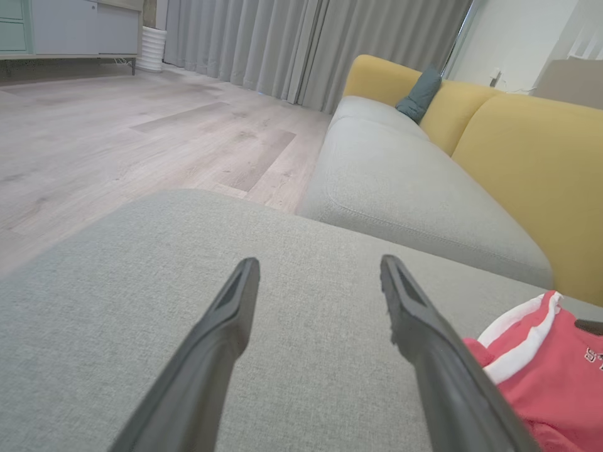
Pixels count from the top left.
Operator: Measure the straight-line distance from the grey seat located at x=406, y=189 to the shorts located at x=581, y=390. I need it in mm. Just the number.
Robot: 525
Operator: Estimate the camera's range to the grey seat located at x=406, y=189. I need it in mm. Just the number.
Robot: 697
Operator: How far is the shorts located at x=581, y=390 from where the picture was taken (mm)? Just the number.
Robot: 218
Operator: From the camera, how far is pixel x=79, y=79 (mm)? Just the number.
Robot: 2145
Operator: Pixel x=32, y=359 — depth (mm)? Just the number.
Robot: 194
